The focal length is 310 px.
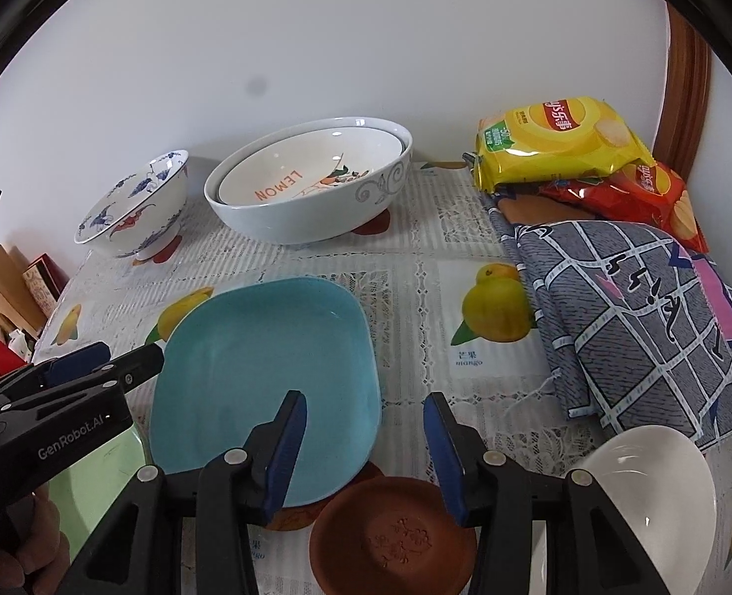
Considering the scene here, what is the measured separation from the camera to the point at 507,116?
0.830 feet

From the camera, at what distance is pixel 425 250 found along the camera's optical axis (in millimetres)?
247

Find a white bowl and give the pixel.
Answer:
(650,499)

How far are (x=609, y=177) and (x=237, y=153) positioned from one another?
1.290 ft

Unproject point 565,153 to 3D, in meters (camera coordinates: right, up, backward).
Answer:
(0.177, 0.133, -0.209)

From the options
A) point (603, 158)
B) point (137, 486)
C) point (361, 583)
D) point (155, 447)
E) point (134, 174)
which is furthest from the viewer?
point (134, 174)

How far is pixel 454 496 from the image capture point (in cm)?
6.2

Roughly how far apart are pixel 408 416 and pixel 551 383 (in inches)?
3.68

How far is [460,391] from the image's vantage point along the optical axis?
0.167m

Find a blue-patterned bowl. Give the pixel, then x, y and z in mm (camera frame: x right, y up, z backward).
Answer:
[135, 212], at (-230, 91, -234)

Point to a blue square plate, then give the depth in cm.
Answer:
(265,370), 18.7 cm

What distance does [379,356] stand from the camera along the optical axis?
18.9 centimetres

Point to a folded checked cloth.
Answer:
(631, 307)

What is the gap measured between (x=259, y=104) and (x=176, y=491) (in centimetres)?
39.8

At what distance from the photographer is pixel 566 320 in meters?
0.147

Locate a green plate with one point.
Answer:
(96, 485)

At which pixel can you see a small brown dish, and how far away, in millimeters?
(393, 545), 111 millimeters

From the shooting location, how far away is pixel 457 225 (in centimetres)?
26.4

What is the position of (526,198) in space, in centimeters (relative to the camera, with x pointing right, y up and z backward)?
(16.0, 10.2, -26.6)

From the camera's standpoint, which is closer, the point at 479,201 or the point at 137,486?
the point at 137,486

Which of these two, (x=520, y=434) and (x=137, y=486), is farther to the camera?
(x=520, y=434)

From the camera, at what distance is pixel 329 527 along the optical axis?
10.4cm

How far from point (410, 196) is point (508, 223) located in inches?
4.13
